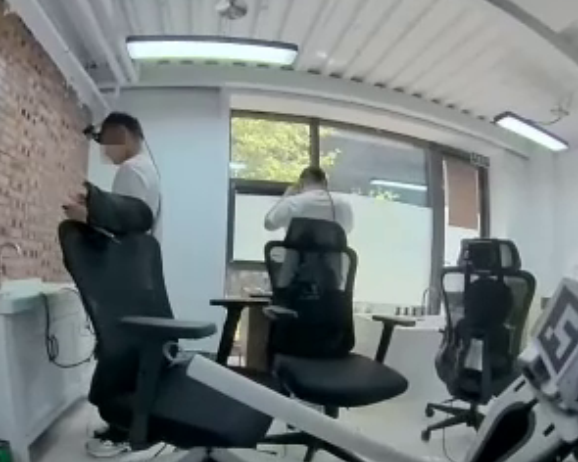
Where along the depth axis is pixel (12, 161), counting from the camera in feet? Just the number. 4.4
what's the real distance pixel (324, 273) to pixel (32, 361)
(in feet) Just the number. 4.9
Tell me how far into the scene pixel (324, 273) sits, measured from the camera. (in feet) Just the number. 5.3
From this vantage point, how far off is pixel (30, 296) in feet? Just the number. 2.8
